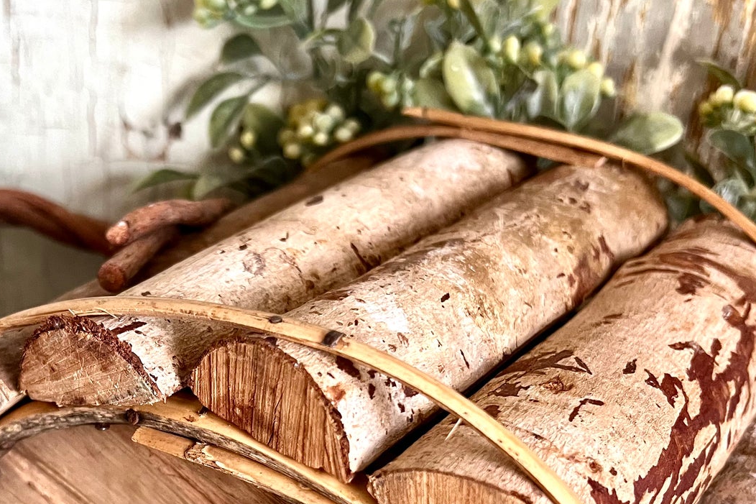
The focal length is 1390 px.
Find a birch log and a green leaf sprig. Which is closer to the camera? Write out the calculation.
Birch log: pixel (266, 272), depth ≈ 33.7 cm
Green leaf sprig: pixel (382, 59), depth ≈ 41.2 cm
Comparison: 33.7 < 41.2
Closer: birch log
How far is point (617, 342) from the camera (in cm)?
32.3
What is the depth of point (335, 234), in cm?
35.4
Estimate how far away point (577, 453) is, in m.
0.290
